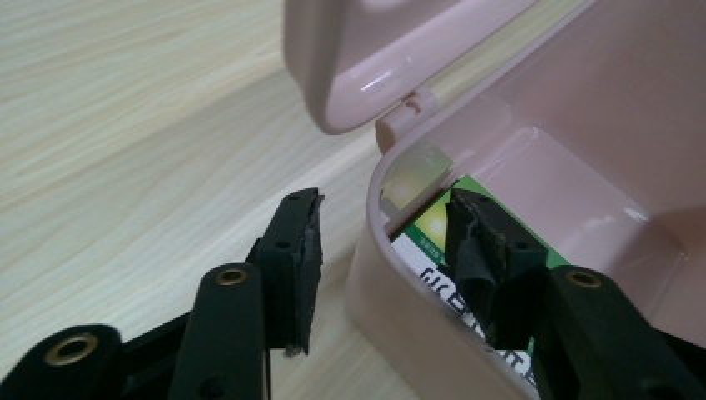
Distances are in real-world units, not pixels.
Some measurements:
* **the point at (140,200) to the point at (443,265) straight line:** 0.183 metres
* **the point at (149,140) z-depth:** 0.239 metres
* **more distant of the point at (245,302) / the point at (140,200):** the point at (140,200)
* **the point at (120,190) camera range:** 0.221 metres
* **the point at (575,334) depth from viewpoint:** 0.059 metres
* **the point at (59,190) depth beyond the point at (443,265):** 0.029 metres
